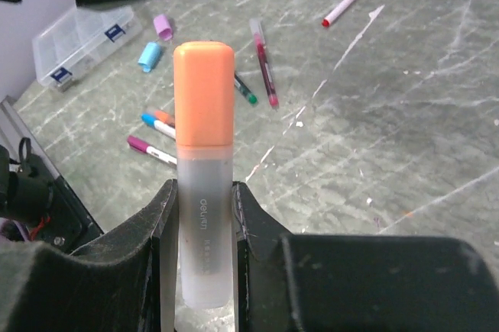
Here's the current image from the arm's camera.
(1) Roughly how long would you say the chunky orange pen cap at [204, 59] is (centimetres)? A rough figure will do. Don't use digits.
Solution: four centimetres
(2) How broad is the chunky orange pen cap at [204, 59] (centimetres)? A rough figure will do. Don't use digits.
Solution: two centimetres
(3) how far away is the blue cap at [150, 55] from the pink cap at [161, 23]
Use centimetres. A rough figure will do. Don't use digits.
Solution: six centimetres
